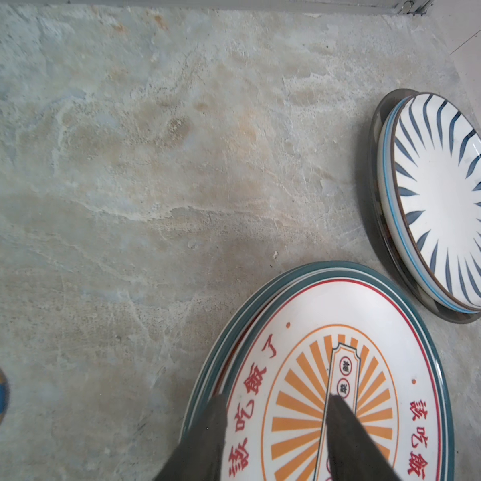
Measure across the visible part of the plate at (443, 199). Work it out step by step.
True size ≈ 18.9 cm
Opposite edges: (410, 97), (478, 311)
Size in the image = √((478 − 410)² + (311 − 97)²) = 225 px
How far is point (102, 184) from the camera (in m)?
0.14
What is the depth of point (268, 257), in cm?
17.6
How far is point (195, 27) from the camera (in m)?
0.18
